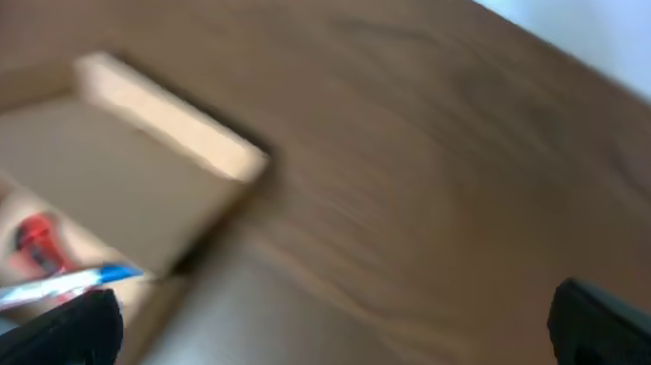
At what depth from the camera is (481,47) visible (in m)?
0.435

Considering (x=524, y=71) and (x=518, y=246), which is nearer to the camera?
(x=518, y=246)

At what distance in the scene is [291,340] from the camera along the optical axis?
0.372 metres

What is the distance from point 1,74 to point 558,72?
57.4 cm

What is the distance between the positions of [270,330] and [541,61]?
1.274 ft

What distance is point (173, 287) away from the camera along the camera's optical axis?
346 mm

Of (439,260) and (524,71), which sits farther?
(524,71)

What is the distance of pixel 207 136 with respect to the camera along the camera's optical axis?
38.0cm

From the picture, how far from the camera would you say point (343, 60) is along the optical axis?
424 millimetres

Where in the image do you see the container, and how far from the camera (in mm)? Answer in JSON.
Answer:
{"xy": [98, 184], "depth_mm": 324}

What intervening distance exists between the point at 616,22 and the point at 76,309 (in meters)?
0.467

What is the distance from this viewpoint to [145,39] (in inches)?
16.42

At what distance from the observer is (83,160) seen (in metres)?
0.337

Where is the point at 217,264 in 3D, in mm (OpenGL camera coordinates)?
(-99, -75, -380)

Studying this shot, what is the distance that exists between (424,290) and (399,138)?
0.148m

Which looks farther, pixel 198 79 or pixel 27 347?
pixel 198 79

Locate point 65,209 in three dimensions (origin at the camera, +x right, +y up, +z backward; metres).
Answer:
(-0.186, -0.019, -0.292)

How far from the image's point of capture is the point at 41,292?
0.361 meters
